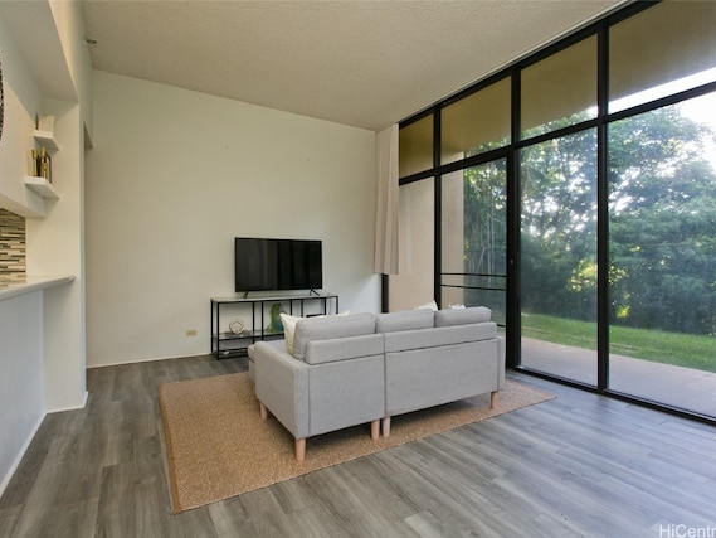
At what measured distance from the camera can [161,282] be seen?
466 centimetres

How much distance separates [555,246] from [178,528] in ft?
12.2

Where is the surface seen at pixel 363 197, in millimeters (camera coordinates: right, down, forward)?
(81, -1167, 6250)

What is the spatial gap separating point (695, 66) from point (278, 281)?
4.61 meters

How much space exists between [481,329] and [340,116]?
13.2 feet

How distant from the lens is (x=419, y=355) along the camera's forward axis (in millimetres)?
2699

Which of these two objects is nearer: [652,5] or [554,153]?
[652,5]

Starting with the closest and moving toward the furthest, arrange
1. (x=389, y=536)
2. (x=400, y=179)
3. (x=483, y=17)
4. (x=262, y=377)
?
(x=389, y=536) → (x=262, y=377) → (x=483, y=17) → (x=400, y=179)

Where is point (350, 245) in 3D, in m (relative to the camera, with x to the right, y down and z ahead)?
(-0.12, -0.38, 6.12)

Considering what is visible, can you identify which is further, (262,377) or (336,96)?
(336,96)

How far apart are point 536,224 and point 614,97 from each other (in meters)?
1.27

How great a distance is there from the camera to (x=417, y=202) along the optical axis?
573 centimetres

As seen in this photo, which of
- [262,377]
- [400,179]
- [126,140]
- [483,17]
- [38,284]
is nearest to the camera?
[38,284]

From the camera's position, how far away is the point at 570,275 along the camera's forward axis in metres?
3.66

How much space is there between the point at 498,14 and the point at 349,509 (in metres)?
3.81

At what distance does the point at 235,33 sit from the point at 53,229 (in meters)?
2.33

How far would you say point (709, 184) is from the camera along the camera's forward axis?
2801 mm

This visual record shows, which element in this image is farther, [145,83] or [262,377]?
[145,83]

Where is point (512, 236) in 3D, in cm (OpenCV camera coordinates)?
(167, -35, 415)

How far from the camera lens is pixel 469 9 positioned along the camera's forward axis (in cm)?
320

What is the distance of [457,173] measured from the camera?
4.96m

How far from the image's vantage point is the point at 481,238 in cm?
459

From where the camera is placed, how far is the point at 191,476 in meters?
2.11
